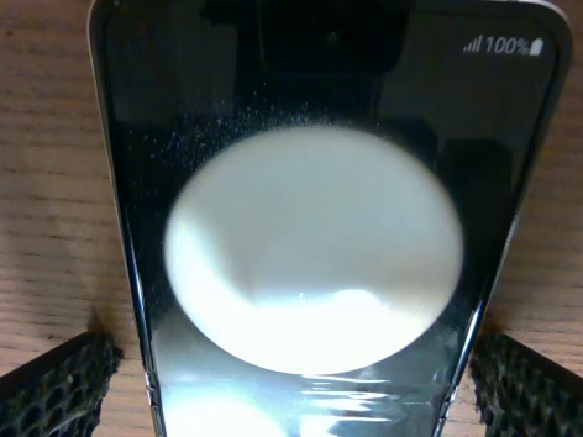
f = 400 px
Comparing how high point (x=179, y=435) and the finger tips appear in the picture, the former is lower.
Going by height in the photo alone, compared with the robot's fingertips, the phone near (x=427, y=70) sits higher.
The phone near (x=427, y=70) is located 0.07 metres from the end effector's fingertips.
